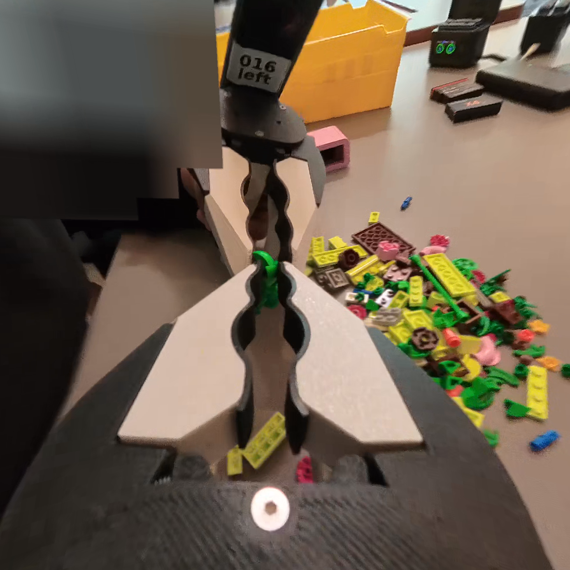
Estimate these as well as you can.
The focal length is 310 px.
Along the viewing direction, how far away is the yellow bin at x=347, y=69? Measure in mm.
440 millimeters.
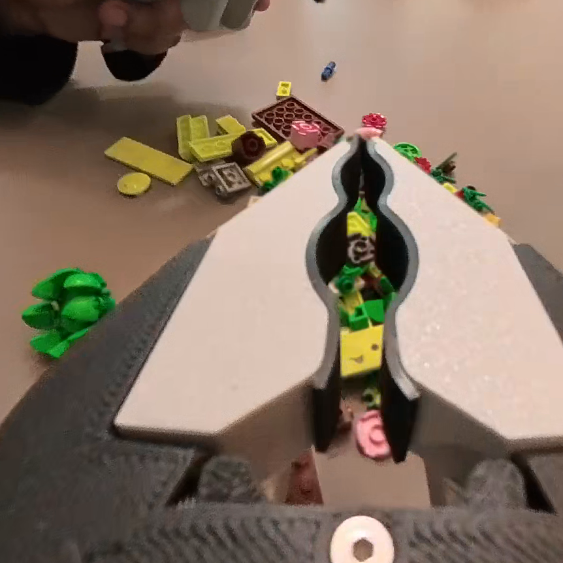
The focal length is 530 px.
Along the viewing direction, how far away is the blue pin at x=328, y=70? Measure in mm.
337 millimeters.
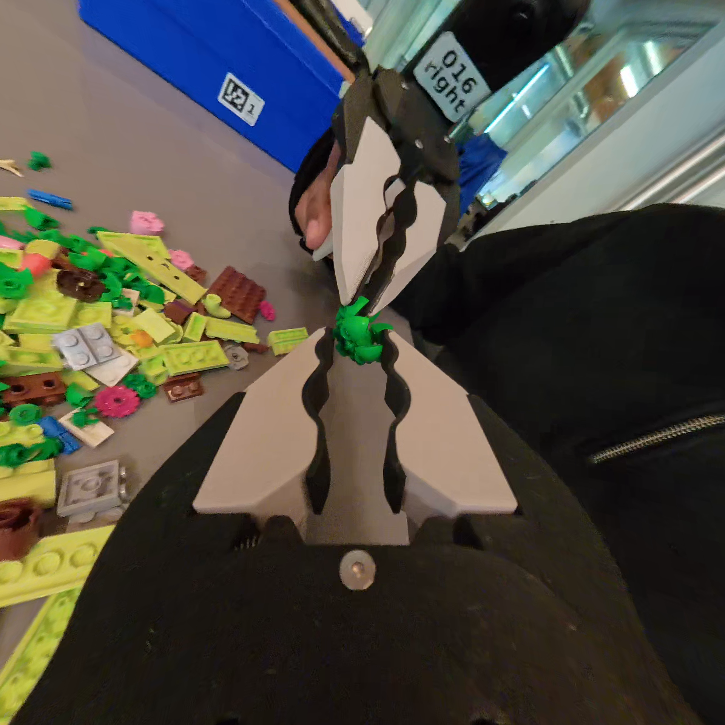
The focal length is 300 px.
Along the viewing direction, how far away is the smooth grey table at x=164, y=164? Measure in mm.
243 millimeters.
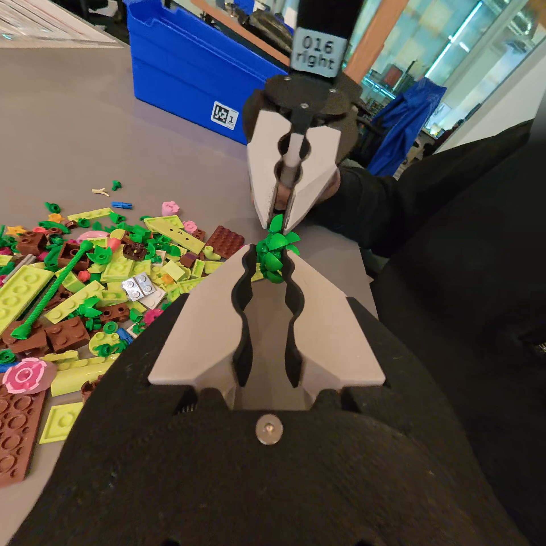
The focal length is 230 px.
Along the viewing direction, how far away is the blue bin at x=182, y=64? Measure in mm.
325 millimeters.
